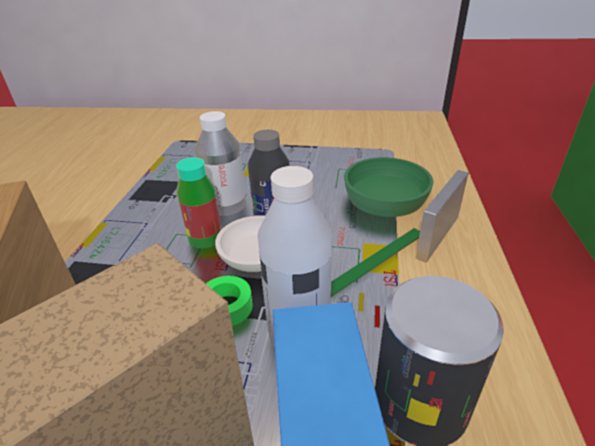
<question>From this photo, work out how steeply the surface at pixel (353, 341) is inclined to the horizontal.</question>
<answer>~0°</answer>
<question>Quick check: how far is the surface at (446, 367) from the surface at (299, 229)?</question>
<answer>~13 cm</answer>
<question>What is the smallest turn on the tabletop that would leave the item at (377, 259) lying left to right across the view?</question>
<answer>~40°</answer>
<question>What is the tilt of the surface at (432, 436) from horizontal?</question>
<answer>~90°</answer>
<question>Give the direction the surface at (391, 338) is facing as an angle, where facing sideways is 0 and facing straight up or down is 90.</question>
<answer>~1°</answer>
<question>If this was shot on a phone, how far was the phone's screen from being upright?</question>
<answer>~36°</answer>
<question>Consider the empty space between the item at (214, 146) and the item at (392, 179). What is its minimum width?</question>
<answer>~13 cm</answer>
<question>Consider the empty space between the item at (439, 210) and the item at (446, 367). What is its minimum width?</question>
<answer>~14 cm</answer>
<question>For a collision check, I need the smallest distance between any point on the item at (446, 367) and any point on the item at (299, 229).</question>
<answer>~6 cm</answer>
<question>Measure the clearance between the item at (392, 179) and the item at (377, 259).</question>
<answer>~3 cm</answer>
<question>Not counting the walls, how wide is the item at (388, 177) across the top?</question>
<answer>~11 cm</answer>
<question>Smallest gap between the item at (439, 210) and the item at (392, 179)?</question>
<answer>~3 cm</answer>
